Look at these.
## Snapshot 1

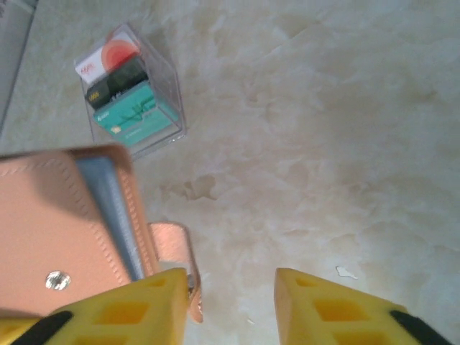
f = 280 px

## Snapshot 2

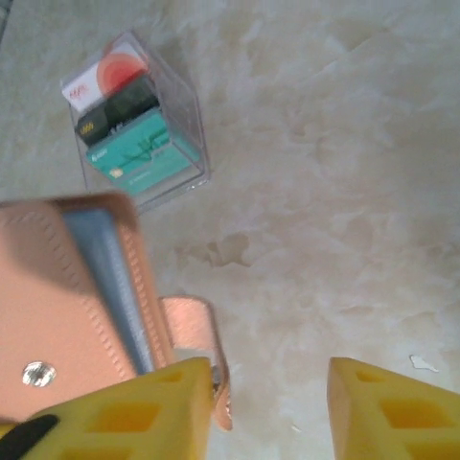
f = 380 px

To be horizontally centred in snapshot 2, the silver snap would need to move right.
